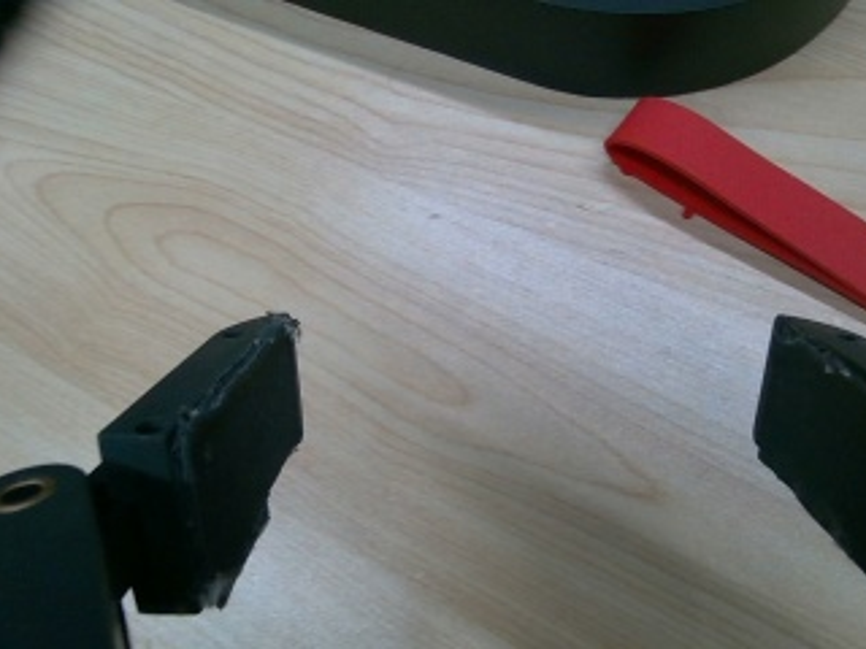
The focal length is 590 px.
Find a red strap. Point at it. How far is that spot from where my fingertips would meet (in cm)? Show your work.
Where the fingertips would meet: pixel (524, 358), depth ≈ 11.2 cm
Red strap: pixel (667, 147), depth ≈ 14.7 cm
Forward = object depth - fingertip depth = 14.7 - 11.2 = 3.5 cm
Right of the fingertips ≈ 3.8 cm
Down from the fingertips ≈ -5.1 cm
Total distance = √(forward² + right² + down²) = √(3.5² + 3.8² + (-5.1)²) = 7.3 cm
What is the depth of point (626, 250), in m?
0.15
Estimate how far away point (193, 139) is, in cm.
18.3
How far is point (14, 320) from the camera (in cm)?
16.5
